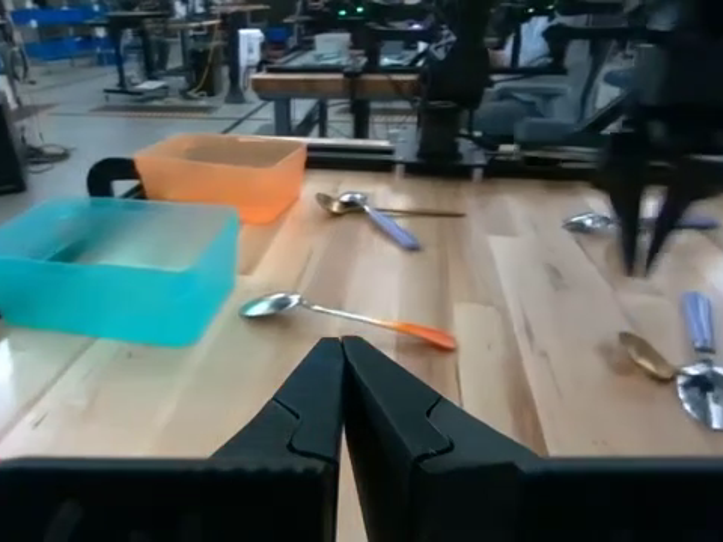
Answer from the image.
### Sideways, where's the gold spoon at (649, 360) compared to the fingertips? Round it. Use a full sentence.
Measured sideways from the fingers, the position of the gold spoon at (649, 360) is 0.22 m to the right.

